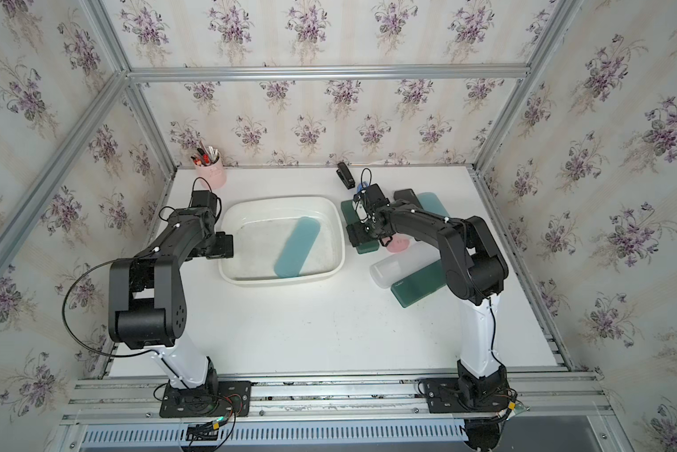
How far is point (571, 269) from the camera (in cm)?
86.6
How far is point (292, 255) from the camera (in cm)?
99.3
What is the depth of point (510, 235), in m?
1.098
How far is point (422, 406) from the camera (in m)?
0.744
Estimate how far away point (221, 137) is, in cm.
117.4
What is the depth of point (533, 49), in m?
0.935
